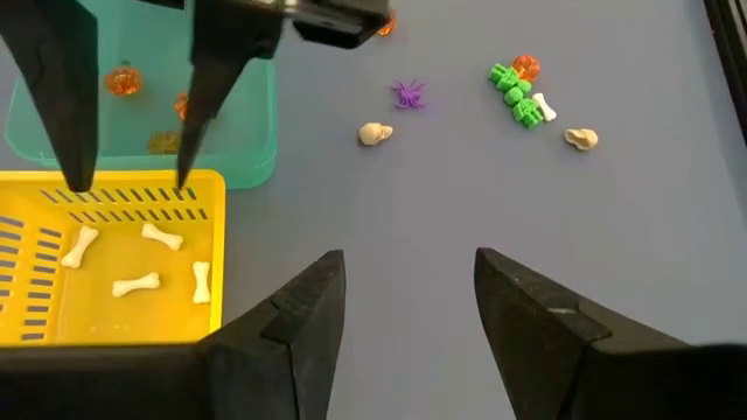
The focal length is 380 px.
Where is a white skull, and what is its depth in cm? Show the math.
Position in the image: (374, 133)
Edges: (358, 134), (391, 134)
Apparent size = 391 - 358 = 33 px
Actual size: about 2.4 cm
Depth = focal length * actual size / apparent size = 380 * 2.4 / 33 = 27.6 cm
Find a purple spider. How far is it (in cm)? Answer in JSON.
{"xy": [407, 95], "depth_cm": 29.3}
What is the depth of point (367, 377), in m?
0.23
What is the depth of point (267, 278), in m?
0.24
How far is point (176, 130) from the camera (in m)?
0.26
